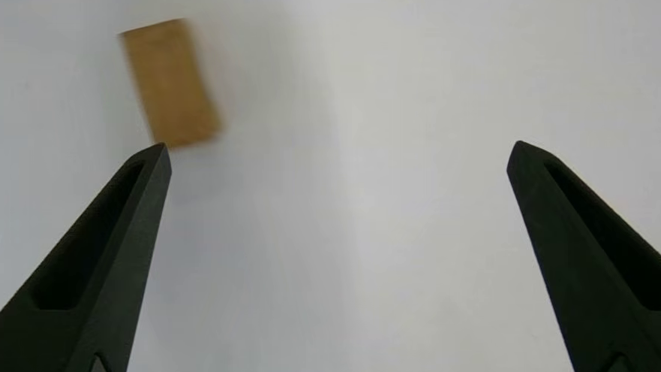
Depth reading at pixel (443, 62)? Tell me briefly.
The z-distance from the camera to pixel (443, 62) is 32.7 centimetres.
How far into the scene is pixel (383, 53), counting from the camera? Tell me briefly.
The distance between the lens and pixel (383, 53) is 31.9 centimetres.
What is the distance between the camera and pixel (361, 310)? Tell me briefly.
The depth of pixel (361, 310) is 34.5 centimetres.
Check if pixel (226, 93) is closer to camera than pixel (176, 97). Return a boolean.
false
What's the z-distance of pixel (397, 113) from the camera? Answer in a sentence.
Seen from the camera, pixel (397, 113) lies at a depth of 32.7 centimetres.
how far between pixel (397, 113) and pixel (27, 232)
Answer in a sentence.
The vector from pixel (397, 113) to pixel (27, 232) has a length of 25.4 centimetres.
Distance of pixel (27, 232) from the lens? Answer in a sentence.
From the look of it, pixel (27, 232) is 29.8 centimetres from the camera.
